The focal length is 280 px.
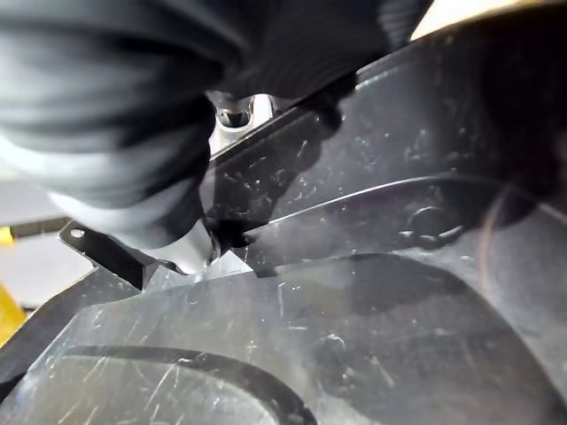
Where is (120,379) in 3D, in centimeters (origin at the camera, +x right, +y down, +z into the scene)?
(-6.0, 6.2, 11.4)

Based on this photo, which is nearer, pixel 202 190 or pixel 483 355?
pixel 483 355

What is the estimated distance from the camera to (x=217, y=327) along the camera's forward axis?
10.9 cm

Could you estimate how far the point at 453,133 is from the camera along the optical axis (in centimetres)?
8.4

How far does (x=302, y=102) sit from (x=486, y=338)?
8.1cm

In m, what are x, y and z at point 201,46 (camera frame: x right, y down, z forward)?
(-0.010, -0.027, 0.042)

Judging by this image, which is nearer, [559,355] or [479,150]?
[559,355]

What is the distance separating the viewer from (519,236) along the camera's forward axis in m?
0.077

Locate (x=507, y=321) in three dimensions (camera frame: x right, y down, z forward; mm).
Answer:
(59, 24, 70)

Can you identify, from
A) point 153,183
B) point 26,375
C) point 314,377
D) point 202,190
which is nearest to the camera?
point 153,183

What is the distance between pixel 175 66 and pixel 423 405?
8.8cm

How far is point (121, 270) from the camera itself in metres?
0.138

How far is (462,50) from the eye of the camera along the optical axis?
71 millimetres

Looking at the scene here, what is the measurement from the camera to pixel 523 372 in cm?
6.2

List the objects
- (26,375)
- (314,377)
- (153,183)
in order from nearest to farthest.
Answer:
(153,183) → (314,377) → (26,375)

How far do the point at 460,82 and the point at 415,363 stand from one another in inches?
2.91

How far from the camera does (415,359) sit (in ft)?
0.243

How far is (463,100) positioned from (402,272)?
50 millimetres

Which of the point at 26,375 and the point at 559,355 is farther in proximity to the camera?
the point at 26,375

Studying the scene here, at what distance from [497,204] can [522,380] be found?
0.048 metres

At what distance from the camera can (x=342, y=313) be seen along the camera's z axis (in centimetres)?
8.9

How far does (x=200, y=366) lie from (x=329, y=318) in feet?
0.164

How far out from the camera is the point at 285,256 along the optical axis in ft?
0.355
